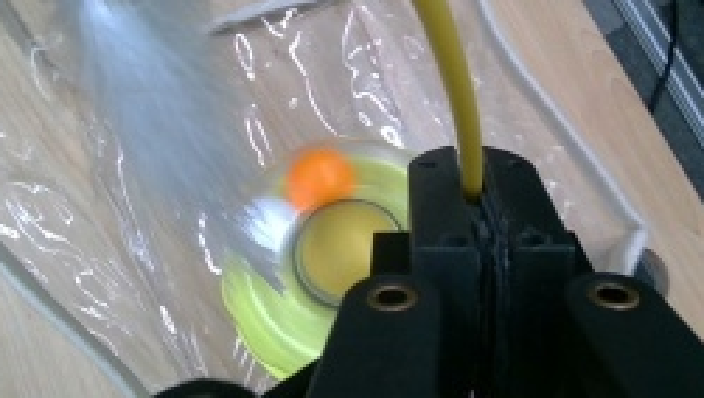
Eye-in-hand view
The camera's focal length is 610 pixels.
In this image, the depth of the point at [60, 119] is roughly 40cm.
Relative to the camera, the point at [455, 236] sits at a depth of 8cm.
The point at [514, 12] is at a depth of 46cm.
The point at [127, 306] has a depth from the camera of 38cm.
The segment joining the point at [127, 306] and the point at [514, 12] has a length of 34cm.
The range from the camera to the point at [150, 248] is 39cm.
